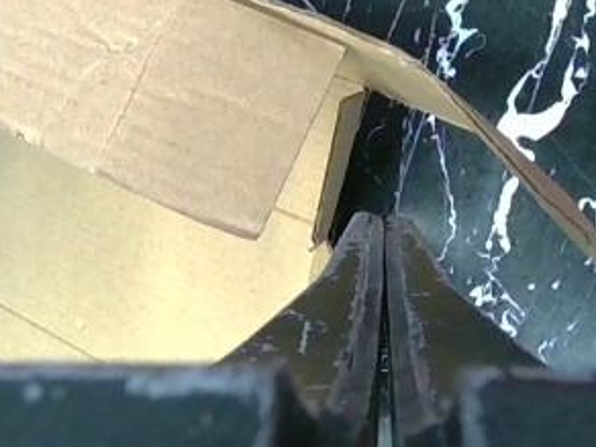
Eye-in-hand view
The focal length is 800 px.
[request] Which is the more distant of the box seen at column 62, row 56 and pixel column 474, row 360? Reply in plain English.
[reply] In this photo, of the box seen at column 62, row 56 and pixel column 474, row 360, the more distant one is the box seen at column 62, row 56.
[request] From the viewpoint of this shot, is pixel column 558, row 258 under 150 mm away? (Y/N)
[reply] N
[request] Out of pixel column 176, row 158 and pixel column 360, row 172, which is closer in? Reply in plain English.
[reply] Depth-wise, of pixel column 176, row 158 and pixel column 360, row 172, the nearer is pixel column 176, row 158.
[request] Along the viewing direction, how far away is pixel column 474, row 227? Give it in millimetres. No need to be exact. Reply in plain English.
[reply] Seen from the camera, pixel column 474, row 227 lies at a depth of 276 mm.
[request] From pixel column 176, row 158, how far is the box seen at column 62, row 56? Give it in millimetres. No need to be exact. Reply in plain English.
[reply] Measured in 3D, the distance from pixel column 176, row 158 to the box seen at column 62, row 56 is 41 mm.
[request] What is the depth value of pixel column 550, row 5? Give it in millimetres. No need to be exact. Reply in plain English.
[reply] Pixel column 550, row 5 is at a depth of 258 mm.
